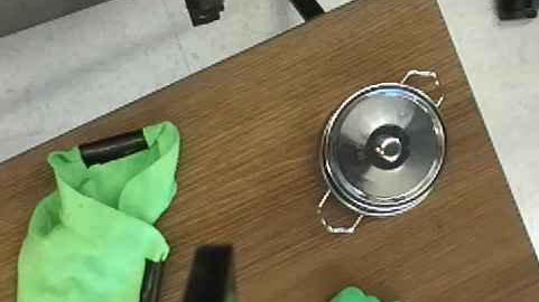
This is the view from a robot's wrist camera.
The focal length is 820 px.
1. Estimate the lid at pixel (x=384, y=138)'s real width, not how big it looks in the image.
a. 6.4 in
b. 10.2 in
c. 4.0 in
c
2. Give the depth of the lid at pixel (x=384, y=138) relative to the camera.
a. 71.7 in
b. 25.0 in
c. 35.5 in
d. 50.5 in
b
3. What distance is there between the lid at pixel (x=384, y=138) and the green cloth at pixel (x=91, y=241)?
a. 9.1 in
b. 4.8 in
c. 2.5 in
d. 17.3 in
a
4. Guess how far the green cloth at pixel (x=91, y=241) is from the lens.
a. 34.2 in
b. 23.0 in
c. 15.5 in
b
